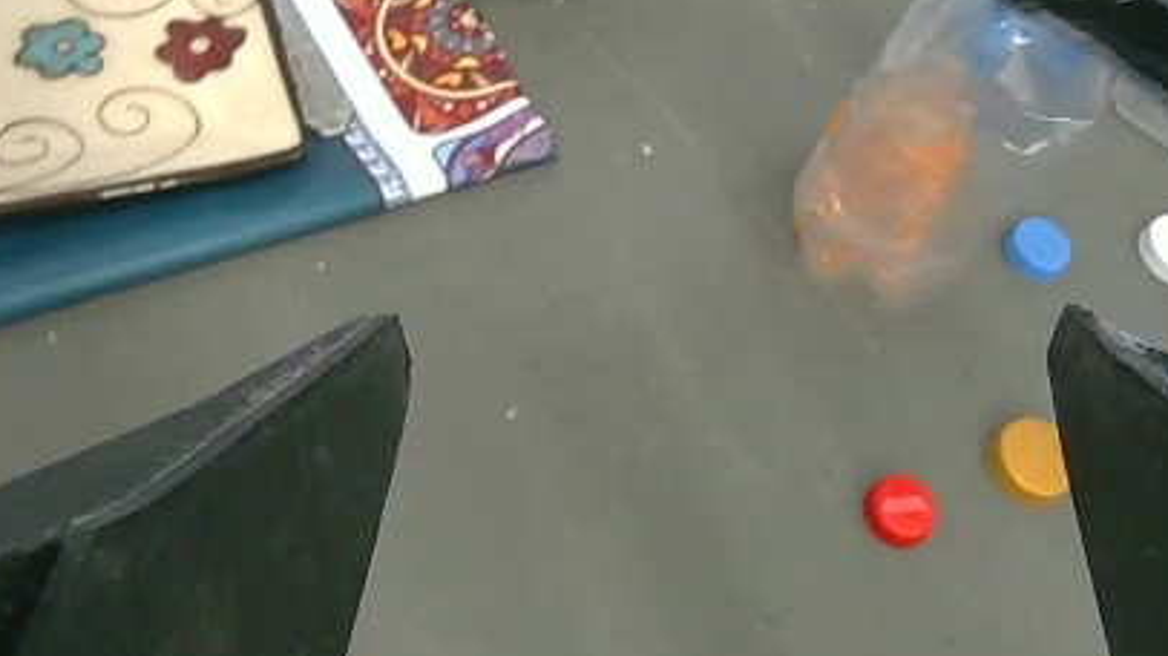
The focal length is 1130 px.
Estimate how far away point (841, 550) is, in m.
0.47
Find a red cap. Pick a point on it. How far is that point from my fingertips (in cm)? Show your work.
Where the fingertips would meet: at (723, 339), depth ≈ 14.9 cm
Red cap: at (904, 507), depth ≈ 48.0 cm
Forward = object depth - fingertip depth = 48.0 - 14.9 = 33.1 cm
Right of the fingertips ≈ 7.9 cm
Down from the fingertips ≈ 11.5 cm
Distance = √(forward² + right² + down²) = √(33.1² + 7.9² + 11.5²) = 35.9 cm
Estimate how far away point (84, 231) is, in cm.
45.9
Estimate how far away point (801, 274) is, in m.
0.55
